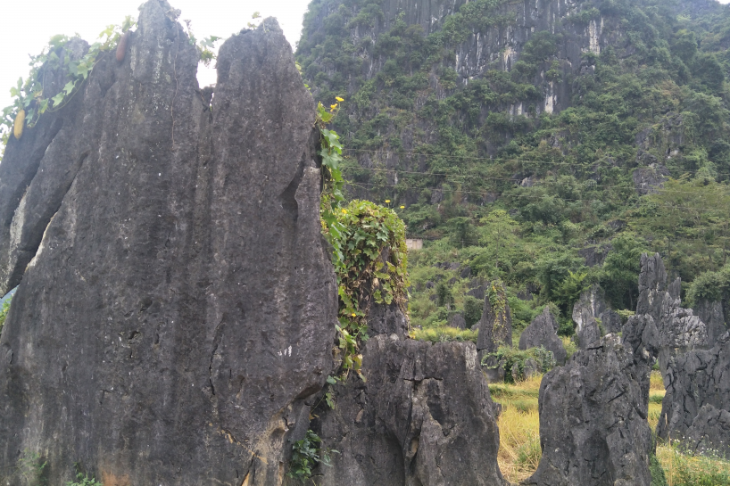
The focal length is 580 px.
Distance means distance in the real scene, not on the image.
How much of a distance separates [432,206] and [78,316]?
2478 inches

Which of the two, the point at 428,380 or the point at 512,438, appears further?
the point at 512,438

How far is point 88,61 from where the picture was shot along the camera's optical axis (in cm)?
467

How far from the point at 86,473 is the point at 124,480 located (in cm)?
33

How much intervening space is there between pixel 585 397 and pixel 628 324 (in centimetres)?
644

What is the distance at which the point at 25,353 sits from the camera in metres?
4.37

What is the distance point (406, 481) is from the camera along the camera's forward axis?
5031mm

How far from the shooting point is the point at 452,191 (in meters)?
65.2

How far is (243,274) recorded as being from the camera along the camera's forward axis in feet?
13.5

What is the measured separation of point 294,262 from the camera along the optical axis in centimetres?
412

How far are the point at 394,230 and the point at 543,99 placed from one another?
7990cm

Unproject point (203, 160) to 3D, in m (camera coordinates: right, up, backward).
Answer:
(-1.18, 0.60, -4.27)

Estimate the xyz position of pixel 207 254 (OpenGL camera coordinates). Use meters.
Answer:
(-1.13, -0.08, -4.16)

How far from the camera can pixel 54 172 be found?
15.1 feet

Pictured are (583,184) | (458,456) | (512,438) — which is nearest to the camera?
(458,456)

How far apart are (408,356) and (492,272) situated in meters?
37.9

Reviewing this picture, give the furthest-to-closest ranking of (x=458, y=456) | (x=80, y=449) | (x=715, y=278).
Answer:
(x=715, y=278), (x=458, y=456), (x=80, y=449)

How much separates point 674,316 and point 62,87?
67.7ft

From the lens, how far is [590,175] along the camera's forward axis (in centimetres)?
6195

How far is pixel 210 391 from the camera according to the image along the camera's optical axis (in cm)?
402

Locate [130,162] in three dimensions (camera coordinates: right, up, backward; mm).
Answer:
(-1734, 594, -4293)

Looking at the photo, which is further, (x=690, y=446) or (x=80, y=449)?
(x=690, y=446)

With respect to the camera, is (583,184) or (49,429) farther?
(583,184)
